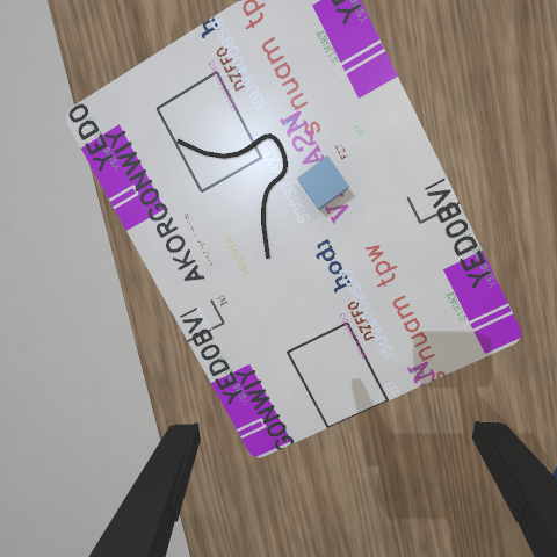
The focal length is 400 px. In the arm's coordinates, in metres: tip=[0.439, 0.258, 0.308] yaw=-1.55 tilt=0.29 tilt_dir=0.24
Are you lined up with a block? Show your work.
Block: pixel (323, 182)
Where the gripper would land: (326, 282)
Gap right in the picture ≈ -0.002 m
Gap up in the picture ≈ 0.098 m
Picture right, in the arm's axes = (cos(yaw), sin(yaw)) = (cos(-1.55), sin(-1.55)) = (0.021, -1.000)
Picture up, in the arm's axes = (-sin(yaw), cos(yaw)) = (1.000, 0.021)
Move = gap right × picture right + gap up × picture up = -0.002 × (0.021, -1.000) + 0.098 × (1.000, 0.021) = (0.098, 0.004) m
Goal = tip + move = (0.439, 0.258) + (0.098, 0.004) = (0.537, 0.262) m
Distance to move = √(0.098² + 0.004²) = 0.098 m
Lined up (within 0.02 m)? 0.098 ≥ 0.02, so no
